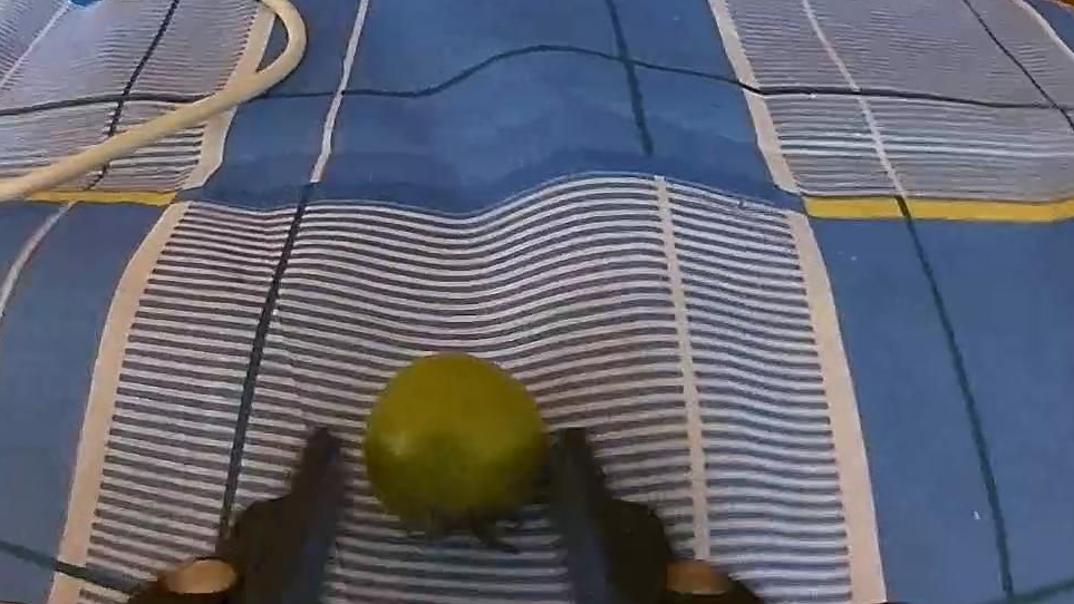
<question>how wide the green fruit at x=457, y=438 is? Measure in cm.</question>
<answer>3.0 centimetres</answer>
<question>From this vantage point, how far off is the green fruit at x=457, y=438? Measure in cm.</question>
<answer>10.8 centimetres</answer>
